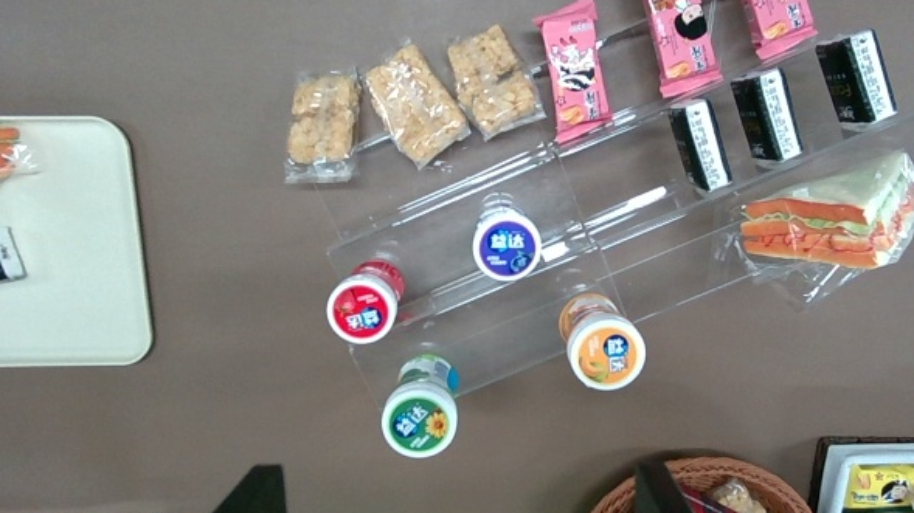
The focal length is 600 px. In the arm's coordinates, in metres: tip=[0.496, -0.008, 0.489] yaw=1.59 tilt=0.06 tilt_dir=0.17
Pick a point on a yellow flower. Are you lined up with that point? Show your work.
Yellow flower: at (436, 422)
Going straight down, the gripper lands at: (489, 256)
Error right in the image ≈ -0.041 m
Error up in the image ≈ -0.112 m
Image right, in the arm's axes = (cos(yaw), sin(yaw)) = (cos(1.59), sin(1.59)) = (-0.019, 1.000)
Image up, in the arm's axes = (-sin(yaw), cos(yaw)) = (-1.000, -0.019)
Move = error right × image right + error up × image up = -0.041 × (-0.019, 1.000) + (-0.112) × (-1.000, -0.019) = (0.113, -0.039) m
Target = tip + move = (0.496, -0.008) + (0.113, -0.039) = (0.609, -0.047) m
Distance to move = √(0.113² + (-0.039)²) = 0.120 m
Lined up (within 0.02 m)? 0.120 ≥ 0.02, so no
